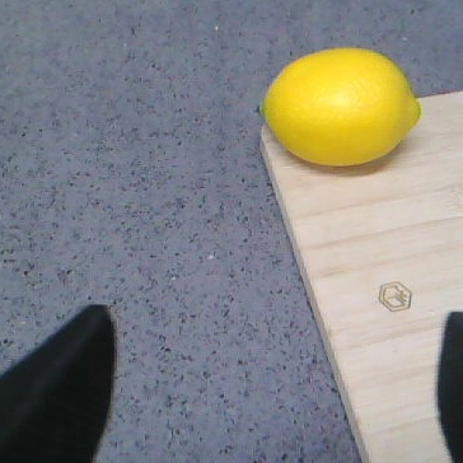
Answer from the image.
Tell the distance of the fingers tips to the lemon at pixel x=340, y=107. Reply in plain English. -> Distance from the fingertips to the lemon at pixel x=340, y=107: 230 millimetres.
